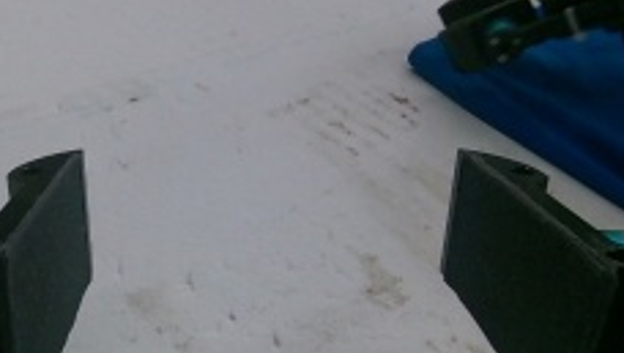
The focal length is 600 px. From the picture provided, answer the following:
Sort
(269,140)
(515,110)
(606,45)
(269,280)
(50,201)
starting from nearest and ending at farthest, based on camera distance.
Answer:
(50,201)
(269,280)
(269,140)
(515,110)
(606,45)

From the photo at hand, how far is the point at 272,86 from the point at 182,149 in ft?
0.222

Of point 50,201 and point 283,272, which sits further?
point 283,272

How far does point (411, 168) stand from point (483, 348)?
0.276 ft

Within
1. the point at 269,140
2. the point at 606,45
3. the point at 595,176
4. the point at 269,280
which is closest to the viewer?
the point at 269,280

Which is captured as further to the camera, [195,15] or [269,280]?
[195,15]

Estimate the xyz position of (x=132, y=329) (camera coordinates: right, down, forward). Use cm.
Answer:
(-4.9, 4.2, 15.5)

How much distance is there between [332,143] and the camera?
248 millimetres

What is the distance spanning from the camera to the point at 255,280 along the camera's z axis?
7.12 inches

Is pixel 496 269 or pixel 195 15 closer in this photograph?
pixel 496 269

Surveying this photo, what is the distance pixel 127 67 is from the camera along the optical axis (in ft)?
0.826

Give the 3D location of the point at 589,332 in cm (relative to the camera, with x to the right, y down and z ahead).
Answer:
(3.4, 1.9, 7.9)

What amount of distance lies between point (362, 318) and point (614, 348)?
10.8cm

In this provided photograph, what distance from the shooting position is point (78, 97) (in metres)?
0.225

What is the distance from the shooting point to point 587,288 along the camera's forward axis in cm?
8.0

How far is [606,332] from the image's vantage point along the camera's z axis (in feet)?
0.255

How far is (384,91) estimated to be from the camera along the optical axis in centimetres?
29.3

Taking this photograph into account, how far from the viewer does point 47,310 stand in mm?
81

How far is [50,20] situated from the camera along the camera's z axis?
0.264 meters

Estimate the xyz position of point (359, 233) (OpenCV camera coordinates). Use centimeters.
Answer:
(1.6, 2.0, 21.1)

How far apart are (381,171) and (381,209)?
0.076 ft

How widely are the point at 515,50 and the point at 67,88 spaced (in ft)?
0.629

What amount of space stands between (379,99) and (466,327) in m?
0.126
